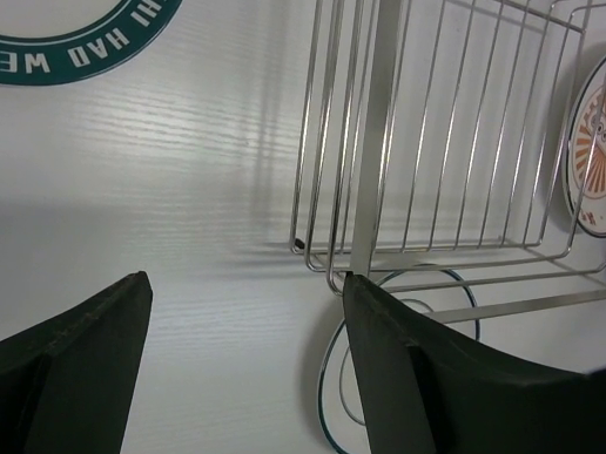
**Tell me how far into the scene the dish rack at (452,58) sits, measured from the camera. Report lengths in millimetres. Leave out the unit.**
363

**Where does the dish rack at (452,58) sit laterally compared with the fingertips? Report lengths in millimetres.**
right 158

**Compared with the jaws, is the plate at (339,407) on the left or the right?**
right

**Ignoring left-right and up-down, how far ahead of the fingers along the tool axis is the plate at (339,407)? Report lengths in millimetres. Leave out the unit.**
47

